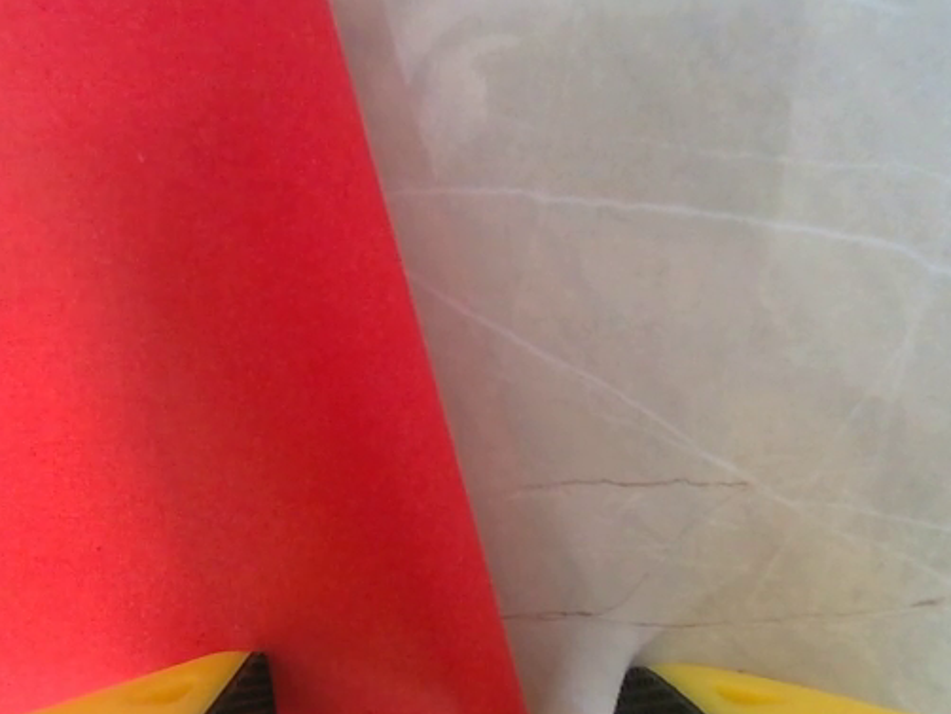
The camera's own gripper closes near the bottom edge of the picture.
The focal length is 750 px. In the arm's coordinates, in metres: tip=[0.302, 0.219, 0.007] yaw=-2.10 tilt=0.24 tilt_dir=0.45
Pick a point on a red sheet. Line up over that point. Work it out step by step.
Red sheet: at (148, 444)
Going straight down, the gripper lands at: (457, 688)
Offset right in the picture ~ -0.037 m
Offset up in the picture ~ 0.032 m
Picture right, in the arm's axes = (cos(yaw), sin(yaw)) = (cos(-2.10), sin(-2.10)) = (-0.505, -0.863)
Picture up, in the arm's axes = (-sin(yaw), cos(yaw)) = (0.863, -0.505)
Move = offset right * picture right + offset up * picture up = -0.037 * (-0.505, -0.863) + 0.032 * (0.863, -0.505) = (0.046, 0.016) m
Target = tip + move = (0.302, 0.219) + (0.046, 0.016) = (0.348, 0.235) m
Length of the move = sqrt(0.046**2 + 0.016**2) = 0.049 m
Lined up before the move (within 0.02 m)? 0.049 >= 0.02, so no
